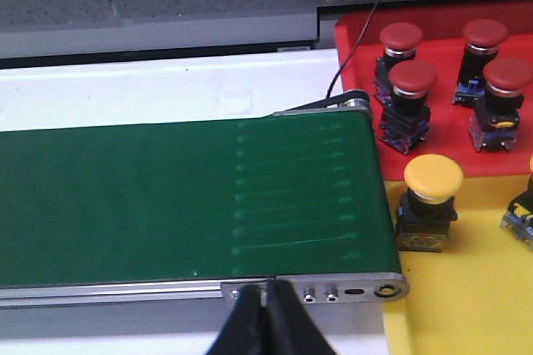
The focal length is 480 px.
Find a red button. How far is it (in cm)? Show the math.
Location: (398, 36)
Edges: (380, 36), (422, 36)
Span in the image = 422 - 380 = 42 px
Real span: about 3.6 cm
Distance from the camera = focal length * real span / span in the image = 480 * 3.6 / 42 = 41.1 cm
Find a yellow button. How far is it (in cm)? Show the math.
Location: (434, 175)
Edges: (413, 158), (453, 193)
Span in the image = sqrt((453 - 413)^2 + (193 - 158)^2) = 53 px
Real span: about 3.5 cm
Distance from the camera = focal length * real span / span in the image = 480 * 3.5 / 53 = 31.7 cm
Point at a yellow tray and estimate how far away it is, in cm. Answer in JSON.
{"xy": [484, 334], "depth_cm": 32.6}
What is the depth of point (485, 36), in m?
0.42
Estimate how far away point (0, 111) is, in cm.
54.2
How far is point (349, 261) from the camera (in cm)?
29.6
